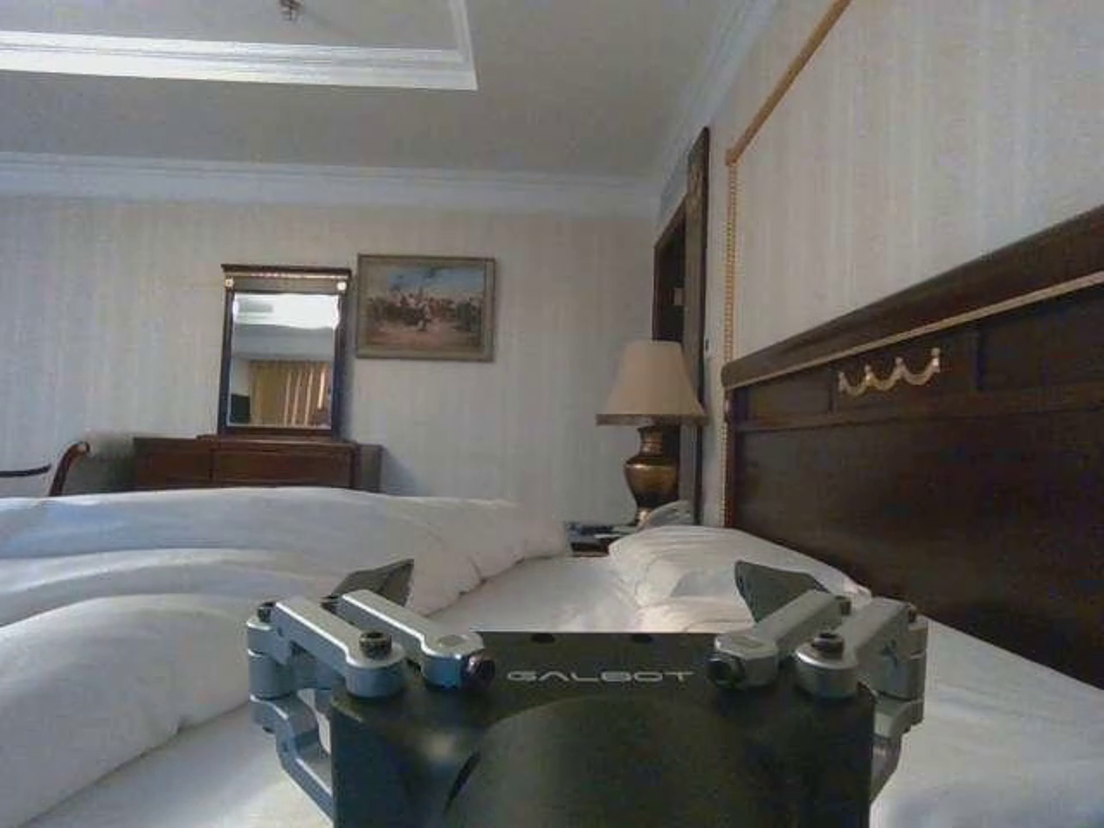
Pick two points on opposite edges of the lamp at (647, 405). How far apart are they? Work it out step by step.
True size ~ 56.2 cm
Endpoints: (626, 347), (676, 485)
Size in the image = sqrt((676 - 626)**2 + (485 - 347)**2) = 147 px
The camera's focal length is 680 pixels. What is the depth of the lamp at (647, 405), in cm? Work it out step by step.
Distance = focal length * true size / size in the image = 680 * 56.2 / 147 = 260.0 cm
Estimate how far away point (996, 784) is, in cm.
45.9
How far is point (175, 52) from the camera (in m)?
2.895
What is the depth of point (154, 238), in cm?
384.8
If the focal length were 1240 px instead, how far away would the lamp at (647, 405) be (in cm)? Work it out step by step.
Distance = focal length * true size / size in the image = 1240 * 56.2 / 147 = 474.1 cm
